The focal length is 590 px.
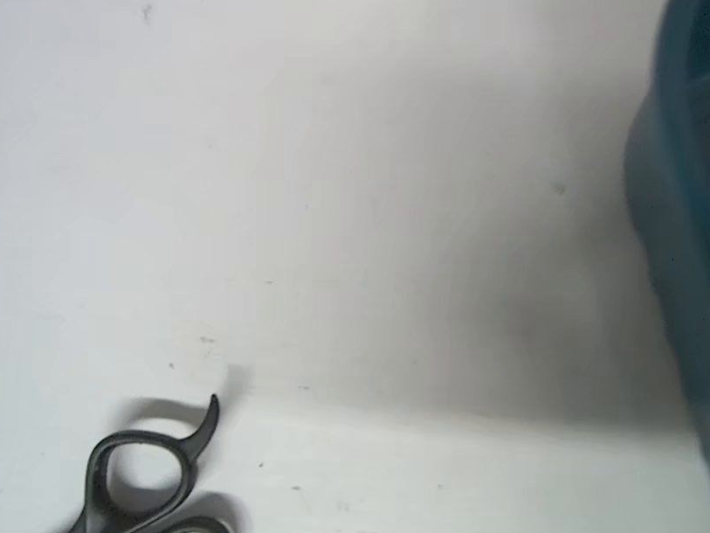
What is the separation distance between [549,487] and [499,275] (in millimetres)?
58

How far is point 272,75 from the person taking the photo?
0.19m

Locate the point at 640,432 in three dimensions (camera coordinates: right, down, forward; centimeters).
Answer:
(8.2, 4.4, 16.1)

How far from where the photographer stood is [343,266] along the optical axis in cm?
18.0

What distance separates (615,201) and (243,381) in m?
0.12

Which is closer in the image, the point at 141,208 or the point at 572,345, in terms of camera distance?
the point at 572,345

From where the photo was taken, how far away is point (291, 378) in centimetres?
17.6

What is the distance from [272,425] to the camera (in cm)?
17.5

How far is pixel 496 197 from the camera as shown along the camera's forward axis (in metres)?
0.18

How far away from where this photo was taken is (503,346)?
0.17 m

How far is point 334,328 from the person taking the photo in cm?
17.7

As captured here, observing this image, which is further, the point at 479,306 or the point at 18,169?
the point at 18,169

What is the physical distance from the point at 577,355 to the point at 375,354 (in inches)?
2.33

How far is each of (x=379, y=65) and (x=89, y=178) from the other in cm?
9.8

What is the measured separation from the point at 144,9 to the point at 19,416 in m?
0.13

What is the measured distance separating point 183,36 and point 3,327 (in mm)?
103

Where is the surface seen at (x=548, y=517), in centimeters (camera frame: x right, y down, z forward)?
(5.5, 6.6, 16.0)

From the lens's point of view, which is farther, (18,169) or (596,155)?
(18,169)

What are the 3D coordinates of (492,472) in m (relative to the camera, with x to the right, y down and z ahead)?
(0.040, 0.055, 0.164)

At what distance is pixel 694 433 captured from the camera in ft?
0.52

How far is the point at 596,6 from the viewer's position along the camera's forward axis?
0.18 meters
